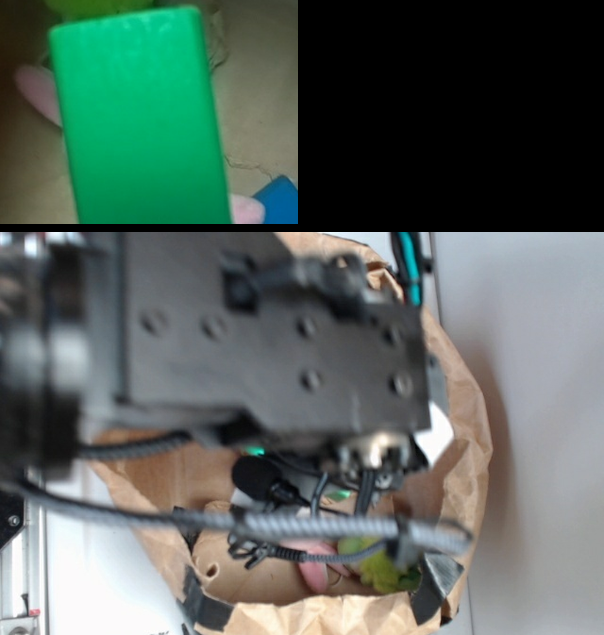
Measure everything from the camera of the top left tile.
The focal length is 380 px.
Q: how far away is point x=47, y=151 from point x=256, y=105
Use inches. Roughly is fine. Answer in JSON.
A: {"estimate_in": 4}
Q: Using depth, how far is point x=50, y=186 from point x=277, y=69 (inches)? Roughly is fine. Answer in JSON.
A: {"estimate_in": 5}
Q: Is point x=30, y=128 out past 4.3 in from the camera? Answer in JSON.
A: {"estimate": true}
Q: how far away is point x=256, y=105 from the camera in this shot
Use inches. Roughly is fine. Answer in JSON.
A: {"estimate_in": 7}
Q: Distance of point x=286, y=127 from the lens (inches)? Roughly is fine. Answer in JSON.
A: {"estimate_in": 7}
Q: what depth is point x=50, y=186 at
Use inches. Roughly is fine. Answer in JSON.
A: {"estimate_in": 7}
